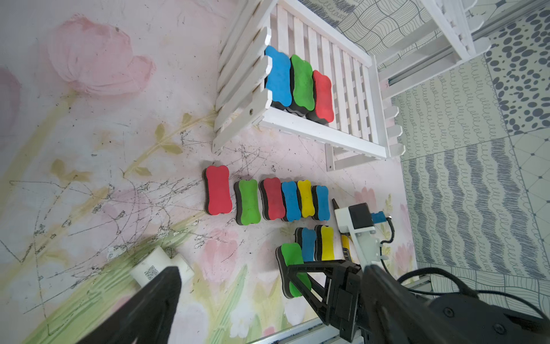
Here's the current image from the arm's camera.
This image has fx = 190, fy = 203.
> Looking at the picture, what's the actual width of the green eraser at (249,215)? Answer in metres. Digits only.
0.036
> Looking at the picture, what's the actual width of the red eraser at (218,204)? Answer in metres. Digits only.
0.035
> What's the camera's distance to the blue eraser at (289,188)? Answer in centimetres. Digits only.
37.8
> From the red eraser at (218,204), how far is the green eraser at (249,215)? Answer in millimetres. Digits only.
55
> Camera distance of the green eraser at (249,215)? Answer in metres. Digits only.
0.319
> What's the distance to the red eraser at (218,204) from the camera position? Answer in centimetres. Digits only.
29.4
